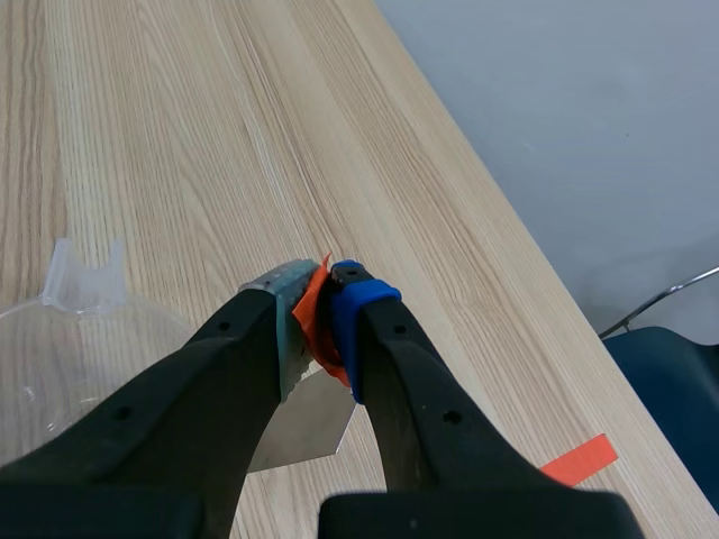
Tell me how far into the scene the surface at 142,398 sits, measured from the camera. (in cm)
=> 6.5 centimeters
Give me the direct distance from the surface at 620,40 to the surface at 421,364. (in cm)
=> 74.4 centimeters
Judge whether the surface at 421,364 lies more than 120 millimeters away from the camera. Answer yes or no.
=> no
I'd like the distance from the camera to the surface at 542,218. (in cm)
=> 91.1 centimeters
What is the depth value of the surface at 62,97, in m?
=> 0.327 meters
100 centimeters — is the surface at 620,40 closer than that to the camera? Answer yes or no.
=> yes
